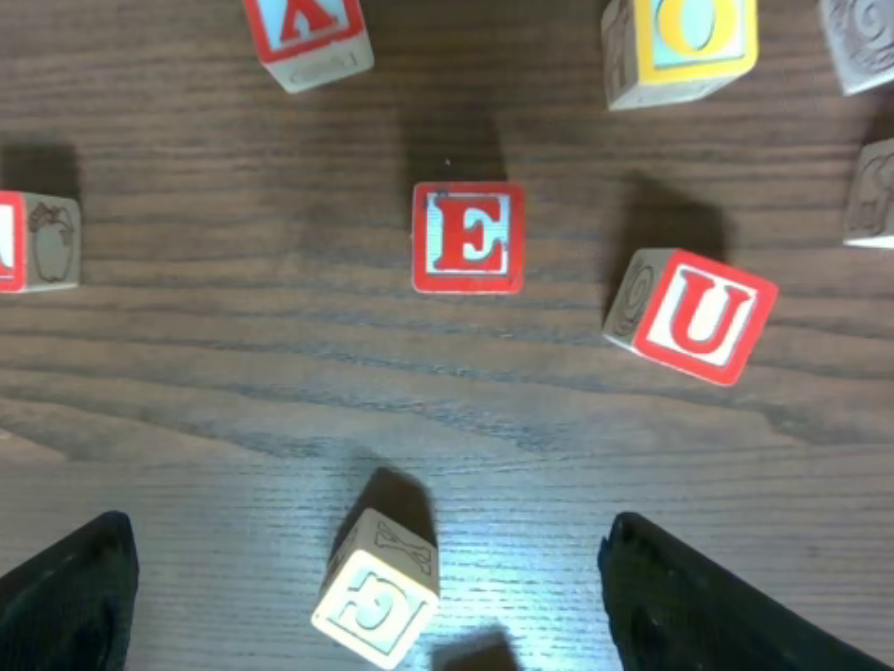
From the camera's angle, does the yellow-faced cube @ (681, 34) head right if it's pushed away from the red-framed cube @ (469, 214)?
yes
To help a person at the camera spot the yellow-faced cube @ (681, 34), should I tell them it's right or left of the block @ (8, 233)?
right
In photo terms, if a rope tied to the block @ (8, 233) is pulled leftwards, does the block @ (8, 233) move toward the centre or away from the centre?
away from the centre
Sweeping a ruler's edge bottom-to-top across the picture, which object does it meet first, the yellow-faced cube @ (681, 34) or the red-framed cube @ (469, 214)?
the red-framed cube
